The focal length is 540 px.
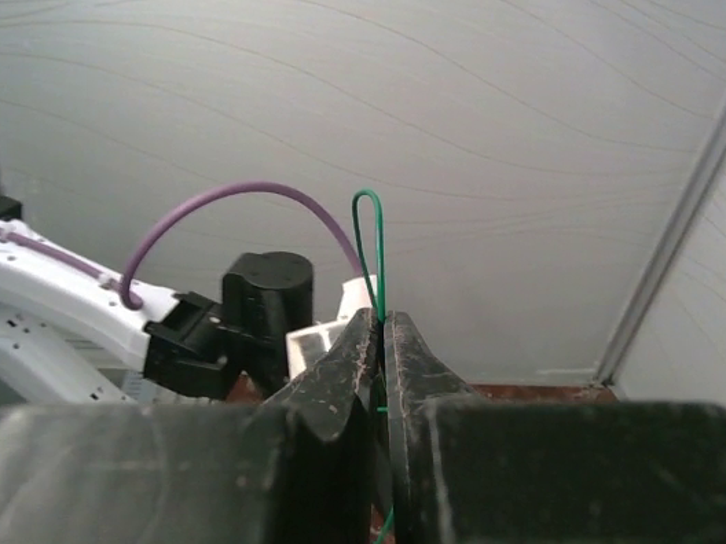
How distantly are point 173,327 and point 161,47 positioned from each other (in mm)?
398

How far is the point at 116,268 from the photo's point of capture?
827 millimetres

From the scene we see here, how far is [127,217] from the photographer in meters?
0.79

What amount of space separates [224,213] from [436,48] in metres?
0.37

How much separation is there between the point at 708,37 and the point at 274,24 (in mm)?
586

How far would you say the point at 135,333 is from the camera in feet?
1.44

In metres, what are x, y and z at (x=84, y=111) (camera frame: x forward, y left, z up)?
(0.701, 0.359, 0.207)

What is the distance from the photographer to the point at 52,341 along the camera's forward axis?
52.9 cm

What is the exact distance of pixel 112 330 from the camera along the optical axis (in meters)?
0.45

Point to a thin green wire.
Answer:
(369, 245)

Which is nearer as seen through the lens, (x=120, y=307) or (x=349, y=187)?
(x=120, y=307)

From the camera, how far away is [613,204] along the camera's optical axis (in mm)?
833

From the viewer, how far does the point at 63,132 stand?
2.343ft

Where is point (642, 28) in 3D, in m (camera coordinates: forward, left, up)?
(0.690, -0.375, 0.327)

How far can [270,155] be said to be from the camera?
750 millimetres

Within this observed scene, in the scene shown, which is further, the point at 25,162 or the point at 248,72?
the point at 25,162

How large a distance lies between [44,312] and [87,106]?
35.3 cm

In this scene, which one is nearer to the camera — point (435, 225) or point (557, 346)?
point (435, 225)
